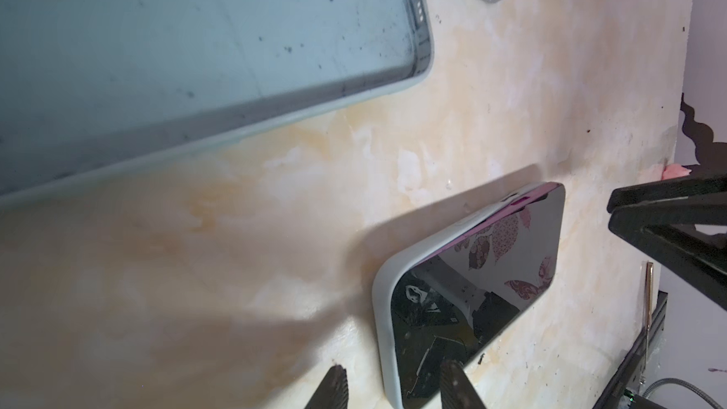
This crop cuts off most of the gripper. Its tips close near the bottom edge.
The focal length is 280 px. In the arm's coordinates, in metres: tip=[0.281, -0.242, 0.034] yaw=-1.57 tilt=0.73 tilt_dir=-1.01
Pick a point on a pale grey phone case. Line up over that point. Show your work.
Pale grey phone case: pixel (384, 289)
Spot straight below the gripper: (353, 352)
Error right in the image ~ 0.008 m
Error up in the image ~ 0.026 m
Image right, in the arm's axes = (cos(yaw), sin(yaw)) = (cos(-1.57), sin(-1.57)) = (0.001, -1.000)
Image up, in the arm's axes = (-sin(yaw), cos(yaw)) = (1.000, 0.001)
Move = error right * image right + error up * image up = 0.008 * (0.001, -1.000) + 0.026 * (1.000, 0.001) = (0.026, -0.008) m
Target = tip + move = (0.281, -0.242) + (0.026, -0.008) = (0.307, -0.250) m
Distance to move = sqrt(0.026**2 + (-0.008)**2) = 0.027 m
Lined up before the move (within 0.02 m)? 0.027 >= 0.02, so no
